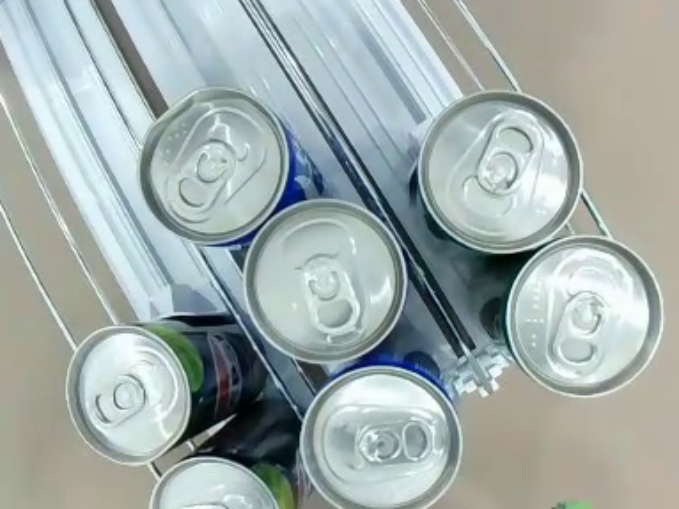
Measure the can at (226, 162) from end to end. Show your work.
Physical span ≈ 5.3 cm
Edges: (152, 212), (284, 124)
Span in pixels = √((284 - 152)² + (212 - 124)²) = 159 px
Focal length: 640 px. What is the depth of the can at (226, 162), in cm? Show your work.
Depth = focal length · physical span / span in pixels = 640 · 5.3 / 159 = 21.3 cm
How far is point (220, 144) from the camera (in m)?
0.199
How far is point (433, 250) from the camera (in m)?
0.331
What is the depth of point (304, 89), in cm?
32.9
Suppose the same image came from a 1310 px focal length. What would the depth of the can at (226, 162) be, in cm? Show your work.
Depth = focal length · physical span / span in pixels = 1310 · 5.3 / 159 = 43.7 cm
